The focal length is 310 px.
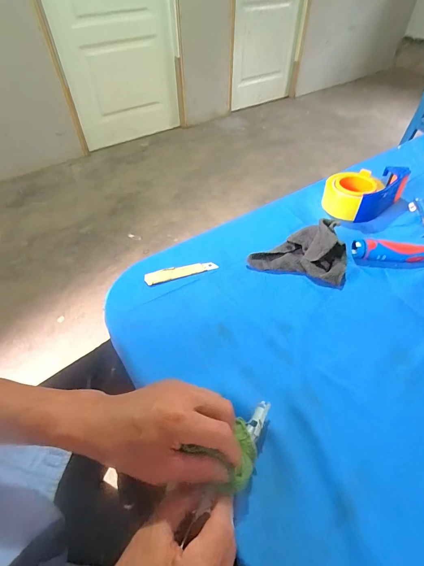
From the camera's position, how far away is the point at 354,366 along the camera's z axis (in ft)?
1.246

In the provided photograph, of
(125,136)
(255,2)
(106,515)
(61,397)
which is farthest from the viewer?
(125,136)

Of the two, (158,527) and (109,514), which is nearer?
(158,527)

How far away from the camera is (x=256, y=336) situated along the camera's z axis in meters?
0.416

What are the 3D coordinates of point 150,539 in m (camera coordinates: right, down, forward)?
(-0.050, 0.209, 0.250)

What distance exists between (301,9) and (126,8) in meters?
1.186

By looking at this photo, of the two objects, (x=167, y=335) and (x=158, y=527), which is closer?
(x=158, y=527)

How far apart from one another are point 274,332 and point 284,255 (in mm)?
143

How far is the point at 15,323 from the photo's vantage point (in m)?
1.231

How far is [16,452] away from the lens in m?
0.412

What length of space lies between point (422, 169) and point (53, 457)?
0.898 metres

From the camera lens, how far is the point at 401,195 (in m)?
0.613

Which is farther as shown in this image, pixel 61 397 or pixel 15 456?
pixel 15 456

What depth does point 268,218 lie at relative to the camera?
1.872ft

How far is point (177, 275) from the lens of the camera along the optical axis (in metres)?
0.490

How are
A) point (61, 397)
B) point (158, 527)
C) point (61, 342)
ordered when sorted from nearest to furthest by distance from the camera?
point (158, 527) < point (61, 397) < point (61, 342)

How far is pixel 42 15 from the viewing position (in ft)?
5.648

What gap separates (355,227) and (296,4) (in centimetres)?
231.7

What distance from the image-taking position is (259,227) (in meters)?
0.555

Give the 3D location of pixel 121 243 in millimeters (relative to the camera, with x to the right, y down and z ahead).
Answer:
(-429, -187, 1450)

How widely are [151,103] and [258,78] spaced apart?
0.902 metres

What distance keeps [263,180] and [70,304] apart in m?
1.234

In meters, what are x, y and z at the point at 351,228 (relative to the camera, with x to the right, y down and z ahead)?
(0.255, -0.099, 0.562)
